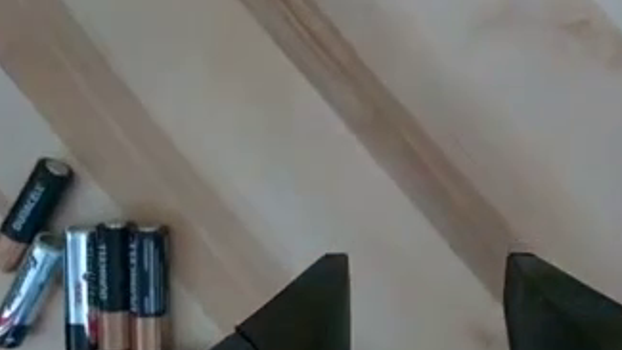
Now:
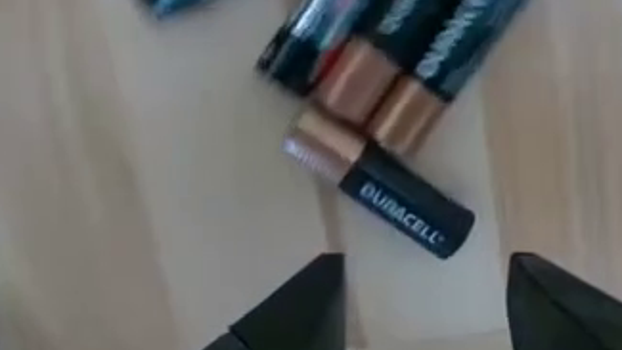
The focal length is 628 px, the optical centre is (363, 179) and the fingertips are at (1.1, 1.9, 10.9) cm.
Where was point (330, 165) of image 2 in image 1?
out of view
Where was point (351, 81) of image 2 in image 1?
[109, 331]
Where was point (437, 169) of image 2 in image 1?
[189, 346]
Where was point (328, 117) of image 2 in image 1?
out of view
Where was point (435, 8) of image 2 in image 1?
[121, 273]
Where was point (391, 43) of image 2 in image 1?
[112, 302]
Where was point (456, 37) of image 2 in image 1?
[134, 281]
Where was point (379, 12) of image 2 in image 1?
[98, 290]
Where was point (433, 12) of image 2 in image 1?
[122, 275]
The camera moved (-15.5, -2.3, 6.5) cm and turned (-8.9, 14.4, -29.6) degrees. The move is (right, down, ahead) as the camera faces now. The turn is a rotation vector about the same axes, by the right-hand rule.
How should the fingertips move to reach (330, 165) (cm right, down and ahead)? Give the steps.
Same point in image 1: out of view, so can't triangulate
Depth ≈ 14.6 cm
Right of the camera = (x - centre x) · depth / focal length = (330 - 363) · 14.6 / 628 = -0.8 cm
Down from the camera = (y - centre y) · depth / focal length = (165 - 179) · 14.6 / 628 = -0.3 cm
Offset = (right, down, depth) - fingertips = (-0.8, -0.3, 14.6) - (1.1, 1.9, 10.9) = (-1.9, -2.2, 3.7) cm
Between the fingers? no
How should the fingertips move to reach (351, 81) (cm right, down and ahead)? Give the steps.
Same point in image 1: (109, 331)
Lens distortion: small
Without the rotation = (109, 331) rotated by (8.9, -14.4, 29.6) degrees = (-115, 41)
Disparity in x = -115 - 351 = -466 px
Pixels from centre = -115 - 363 = -478 px
Depth = (focal length · move right - pixels from centre · move ahead) / disparity = (628 · (-15.5) - (-478) · 6.5) / (-466) = (-9734 - (-3107)) / (-466) = -6627 / (-466) = 14.2 cm
Right of the camera = (x - centre x) · depth / focal length = (351 - 363) · 14.2 / 628 = -0.3 cm
Down from the camera = (y - centre y) · depth / focal length = (81 - 179) · 14.2 / 628 = -2.2 cm
Offset = (right, down, depth) - fingertips = (-0.3, -2.2, 14.2) - (1.1, 1.9, 10.9) = (-1.4, -4.1, 3.3) cm
Between the fingers? no
